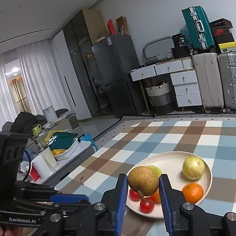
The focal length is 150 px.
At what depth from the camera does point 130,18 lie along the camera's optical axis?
228.3 cm

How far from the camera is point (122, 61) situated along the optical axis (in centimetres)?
224.5

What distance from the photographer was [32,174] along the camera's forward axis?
73.4 centimetres

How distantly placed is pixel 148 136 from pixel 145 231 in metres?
0.39

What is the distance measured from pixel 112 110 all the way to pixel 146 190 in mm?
2947

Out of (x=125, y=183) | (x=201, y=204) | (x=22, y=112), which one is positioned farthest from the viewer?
(x=22, y=112)

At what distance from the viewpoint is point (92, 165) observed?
0.49m

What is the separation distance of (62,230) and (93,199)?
0.30 metres

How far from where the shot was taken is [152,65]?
6.305 feet

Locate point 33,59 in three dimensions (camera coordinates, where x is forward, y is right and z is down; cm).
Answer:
(307.6, -218.1, -156.3)

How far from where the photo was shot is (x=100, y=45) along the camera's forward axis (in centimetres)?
231.1

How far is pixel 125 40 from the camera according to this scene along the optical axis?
91.48 inches

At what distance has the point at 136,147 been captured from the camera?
510mm

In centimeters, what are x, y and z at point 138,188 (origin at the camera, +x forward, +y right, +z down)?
(10.7, 1.6, 5.7)

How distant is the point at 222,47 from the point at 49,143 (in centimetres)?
203.5

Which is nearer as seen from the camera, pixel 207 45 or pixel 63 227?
pixel 63 227

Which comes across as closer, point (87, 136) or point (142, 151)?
point (142, 151)
